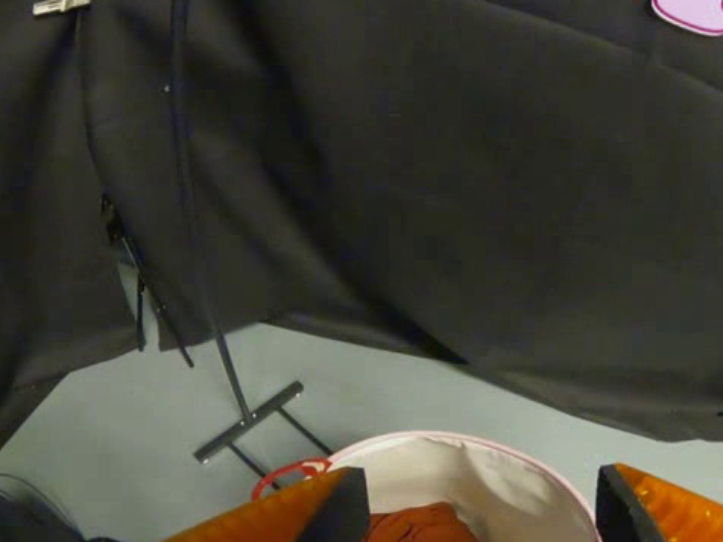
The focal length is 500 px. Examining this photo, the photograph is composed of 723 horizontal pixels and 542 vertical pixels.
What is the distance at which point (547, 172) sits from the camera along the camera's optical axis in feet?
2.169

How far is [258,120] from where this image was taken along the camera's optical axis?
818 mm

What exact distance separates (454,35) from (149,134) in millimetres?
593

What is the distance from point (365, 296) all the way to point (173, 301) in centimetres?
49.7

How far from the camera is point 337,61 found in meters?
0.661

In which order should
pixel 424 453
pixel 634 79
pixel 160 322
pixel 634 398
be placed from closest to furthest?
pixel 634 79, pixel 424 453, pixel 634 398, pixel 160 322

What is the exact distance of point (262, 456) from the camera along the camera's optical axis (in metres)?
1.028

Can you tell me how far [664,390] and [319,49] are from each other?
1.071m

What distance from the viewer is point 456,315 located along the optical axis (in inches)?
40.20

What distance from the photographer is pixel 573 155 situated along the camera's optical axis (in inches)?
24.42

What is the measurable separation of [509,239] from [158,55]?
0.714 m

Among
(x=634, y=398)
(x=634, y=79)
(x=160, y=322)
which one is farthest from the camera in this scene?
(x=160, y=322)

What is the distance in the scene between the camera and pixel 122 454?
3.358 feet

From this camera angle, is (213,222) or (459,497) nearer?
(459,497)

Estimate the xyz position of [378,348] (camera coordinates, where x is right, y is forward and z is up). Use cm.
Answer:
(4.1, 128.6, -23.4)

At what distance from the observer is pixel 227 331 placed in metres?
1.327

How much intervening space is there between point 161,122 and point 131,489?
90.2 centimetres

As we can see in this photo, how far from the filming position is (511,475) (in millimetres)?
565

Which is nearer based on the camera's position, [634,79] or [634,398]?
[634,79]

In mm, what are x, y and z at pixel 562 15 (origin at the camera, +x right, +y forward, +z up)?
(227, 481, 359)

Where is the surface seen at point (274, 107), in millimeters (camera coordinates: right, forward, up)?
(-162, 781, 310)

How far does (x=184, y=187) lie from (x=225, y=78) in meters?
0.300

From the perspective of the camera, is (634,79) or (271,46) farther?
(271,46)
